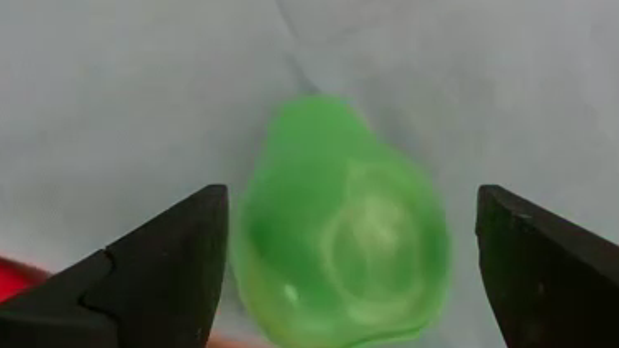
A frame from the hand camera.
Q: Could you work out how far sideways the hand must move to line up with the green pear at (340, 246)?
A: Looks like 4 mm to the left.
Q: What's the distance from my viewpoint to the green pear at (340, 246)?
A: About 98 mm.
